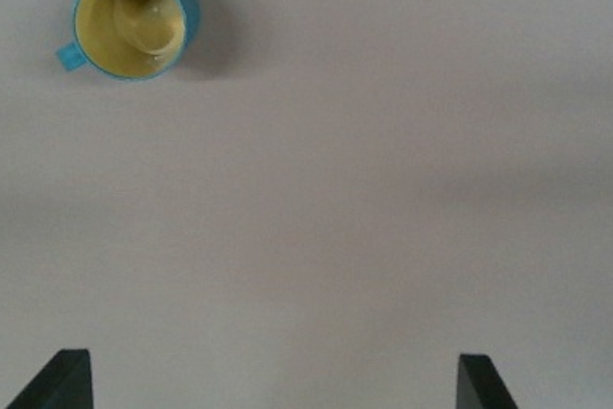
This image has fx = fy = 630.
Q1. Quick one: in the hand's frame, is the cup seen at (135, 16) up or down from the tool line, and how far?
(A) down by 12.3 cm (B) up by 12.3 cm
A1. B

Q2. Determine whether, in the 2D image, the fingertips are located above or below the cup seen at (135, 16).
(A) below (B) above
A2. A

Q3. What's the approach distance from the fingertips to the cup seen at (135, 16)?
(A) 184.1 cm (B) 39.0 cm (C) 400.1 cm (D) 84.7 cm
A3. B

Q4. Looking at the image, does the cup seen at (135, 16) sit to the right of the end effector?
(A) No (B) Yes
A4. A

